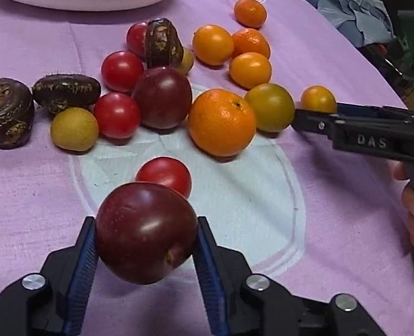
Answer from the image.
<question>Who is nearer to the camera, the red tomato at column 165, row 173 or the dark plum at column 145, row 234?</question>
<answer>The dark plum is in front.</answer>
<question>In terms of distance to the camera, which is greater: point column 251, row 0 or point column 330, row 114?</question>
<answer>Looks like point column 251, row 0.</answer>
<question>From the camera, how far is point column 100, row 75? A rough figure will do.</question>
<answer>The camera is 8 inches from point column 100, row 75.</answer>
<question>Check: point column 330, row 52 nearer than 27 inches to camera?</question>
<answer>Yes</answer>
<question>Give the depth of point column 14, row 144 relative to the camera. A rough figure will do.</question>
<answer>That's 6 inches.</answer>
<question>Estimate how far from the lens point column 10, row 16 is. A rough figure will do.</question>
<answer>Somewhere near 8 inches.</answer>
<question>How far off is point column 182, row 156 from whoever took this picture? A rough figure will do.</question>
<answer>Approximately 8 inches.</answer>
<question>Please give distance of the dark plum at column 145, row 234 from the red tomato at column 165, row 173. A rough figure will do.</question>
<answer>Close to 2 inches.</answer>
